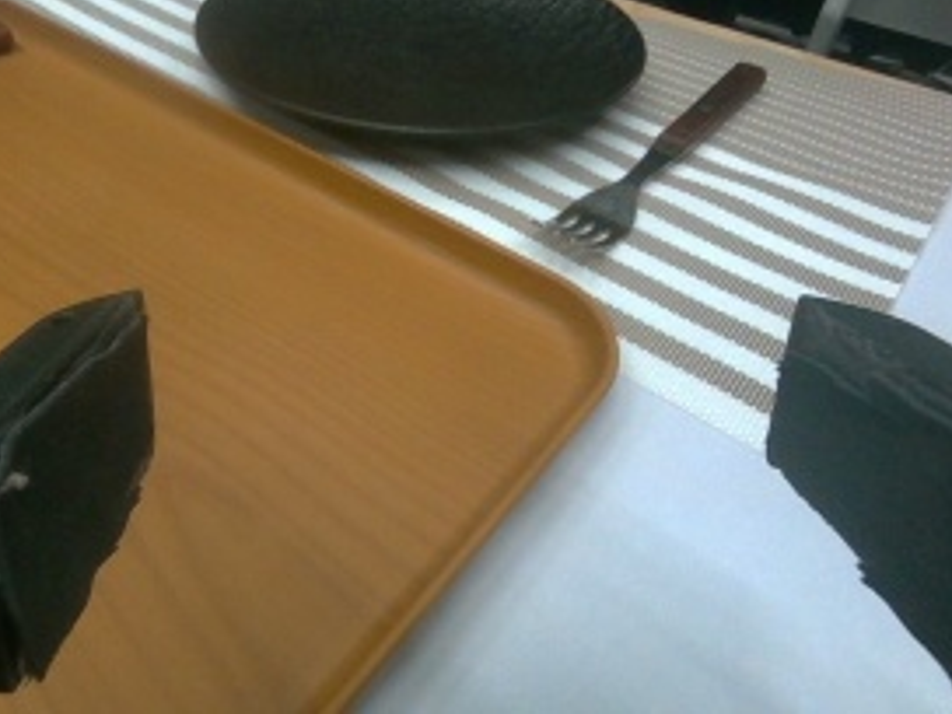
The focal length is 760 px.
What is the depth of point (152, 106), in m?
0.33
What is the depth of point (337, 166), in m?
0.28
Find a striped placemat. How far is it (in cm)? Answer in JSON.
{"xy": [796, 211], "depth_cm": 29.3}
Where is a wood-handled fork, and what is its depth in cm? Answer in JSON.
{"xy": [593, 222], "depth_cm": 28.1}
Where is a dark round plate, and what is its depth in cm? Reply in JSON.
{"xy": [386, 40], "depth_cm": 37.6}
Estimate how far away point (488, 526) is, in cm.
17.3
